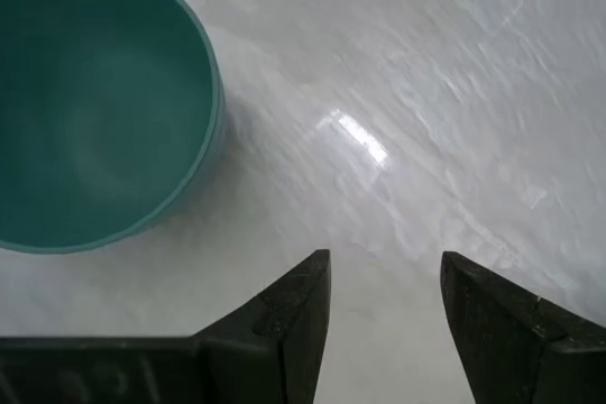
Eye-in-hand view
Q1. I need the offset from my fingertips to the teal bowl @ (108, 108) along my own left/right, up/down and forward/back axes. Use millimeters. Just the number. Positive means right and down and forward.
A1. -179, -31, +159

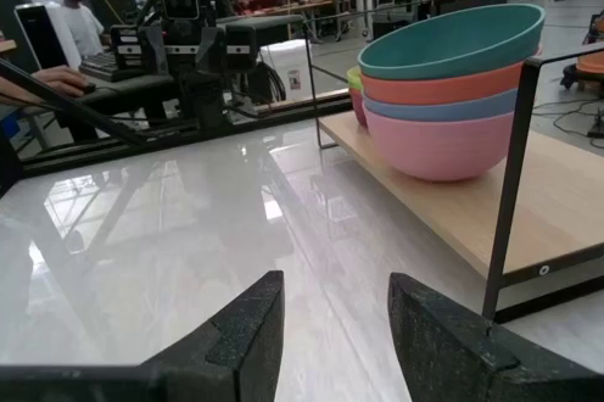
Q2. I need the offset from my fingertips to the teal bowl @ (475, 40) along my own left/right, up/down and forward/back axes. Use millimeters. Just the number. Use signs: + is right and down and forward.
A2. +158, -87, +321

